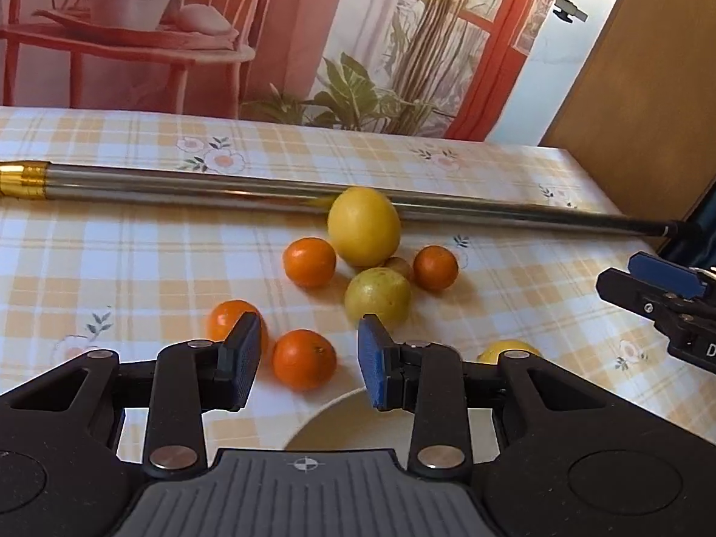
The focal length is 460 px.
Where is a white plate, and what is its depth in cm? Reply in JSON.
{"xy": [347, 423], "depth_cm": 24.1}
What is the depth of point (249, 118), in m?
0.800
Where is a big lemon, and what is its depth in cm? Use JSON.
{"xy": [364, 220], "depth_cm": 33.5}
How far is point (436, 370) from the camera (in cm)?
9.0
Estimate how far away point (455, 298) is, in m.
0.365
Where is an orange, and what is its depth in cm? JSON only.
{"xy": [303, 357], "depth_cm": 25.5}
